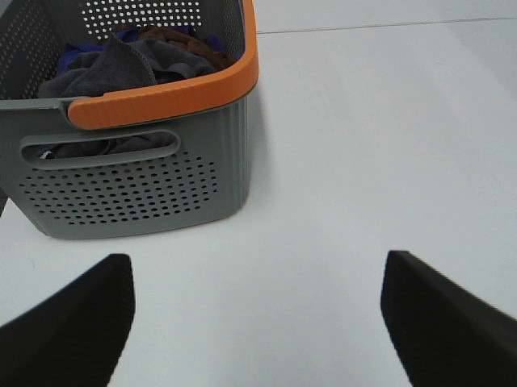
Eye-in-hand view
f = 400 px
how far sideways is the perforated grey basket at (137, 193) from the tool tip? The lateral shift required before the jaws line up with the perforated grey basket at (137, 193) is 4.2 inches to the left.
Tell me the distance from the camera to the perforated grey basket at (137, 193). Measured from the camera, the perforated grey basket at (137, 193) is 14.5 inches away.
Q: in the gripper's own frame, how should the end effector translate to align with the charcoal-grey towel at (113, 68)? The gripper is lined up with the charcoal-grey towel at (113, 68) once it moves 5.9 inches to the left and 1.1 inches up.
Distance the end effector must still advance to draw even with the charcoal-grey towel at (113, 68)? Along the gripper's pointing direction, the charcoal-grey towel at (113, 68) lies ahead of the fingertips by 13.7 inches.
